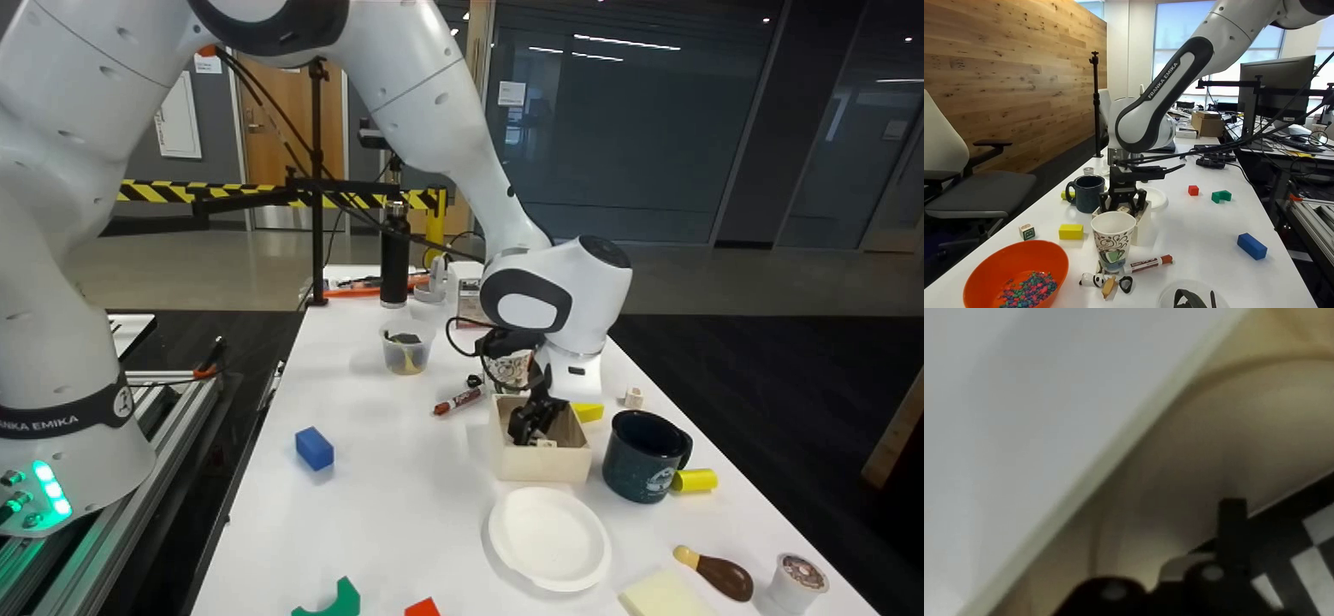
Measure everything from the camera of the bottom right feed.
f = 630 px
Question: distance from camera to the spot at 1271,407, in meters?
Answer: 0.164

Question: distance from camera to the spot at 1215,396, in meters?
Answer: 0.164

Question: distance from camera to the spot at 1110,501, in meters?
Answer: 0.171

